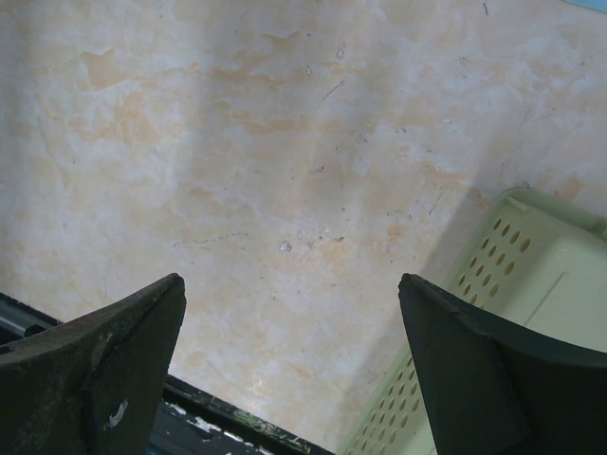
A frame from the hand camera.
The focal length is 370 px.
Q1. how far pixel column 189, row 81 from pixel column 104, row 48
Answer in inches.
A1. I get 3.0 in.

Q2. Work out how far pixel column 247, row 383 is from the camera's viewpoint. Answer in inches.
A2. 13.0 in or so.

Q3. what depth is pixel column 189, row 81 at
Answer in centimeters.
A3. 27.7 cm or so.

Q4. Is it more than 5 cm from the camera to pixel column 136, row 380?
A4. yes

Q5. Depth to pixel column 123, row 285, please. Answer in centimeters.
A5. Depth: 33.5 cm.

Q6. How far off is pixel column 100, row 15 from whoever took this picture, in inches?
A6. That's 11.0 in.

